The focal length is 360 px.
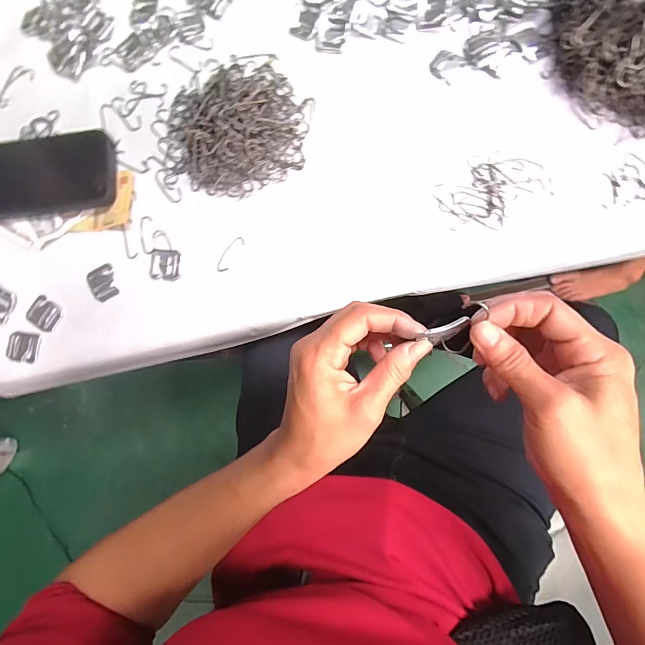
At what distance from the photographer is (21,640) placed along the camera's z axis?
0.206 meters

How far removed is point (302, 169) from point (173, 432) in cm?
105.4

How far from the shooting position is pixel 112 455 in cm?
127.9

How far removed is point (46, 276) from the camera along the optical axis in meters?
0.378

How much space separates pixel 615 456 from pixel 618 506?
0.082ft

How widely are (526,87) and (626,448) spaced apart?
0.357 metres

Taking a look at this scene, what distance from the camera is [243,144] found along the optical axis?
1.162 feet

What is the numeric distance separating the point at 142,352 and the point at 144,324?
0.094 feet

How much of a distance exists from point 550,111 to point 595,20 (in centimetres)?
7.0

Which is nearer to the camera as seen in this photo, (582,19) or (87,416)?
(582,19)

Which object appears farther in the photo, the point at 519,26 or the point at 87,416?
the point at 87,416

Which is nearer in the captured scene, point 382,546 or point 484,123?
point 382,546

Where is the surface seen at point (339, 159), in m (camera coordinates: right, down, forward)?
(0.018, -0.169, 0.375)

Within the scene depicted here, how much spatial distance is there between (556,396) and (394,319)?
8.9 cm

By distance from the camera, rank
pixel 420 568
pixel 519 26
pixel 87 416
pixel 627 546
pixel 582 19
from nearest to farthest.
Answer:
pixel 627 546, pixel 420 568, pixel 582 19, pixel 519 26, pixel 87 416

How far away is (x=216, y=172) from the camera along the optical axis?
1.209 ft

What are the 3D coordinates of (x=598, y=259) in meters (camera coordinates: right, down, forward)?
(0.276, -0.063, 0.363)

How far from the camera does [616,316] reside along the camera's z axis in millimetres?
1132

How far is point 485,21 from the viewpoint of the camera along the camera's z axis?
0.369 metres

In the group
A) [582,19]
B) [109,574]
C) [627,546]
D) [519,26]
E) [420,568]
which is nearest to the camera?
[627,546]

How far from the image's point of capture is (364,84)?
0.378m

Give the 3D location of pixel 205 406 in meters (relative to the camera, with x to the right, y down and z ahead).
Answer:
(-0.380, 0.272, 1.179)

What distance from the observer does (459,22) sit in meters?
0.376
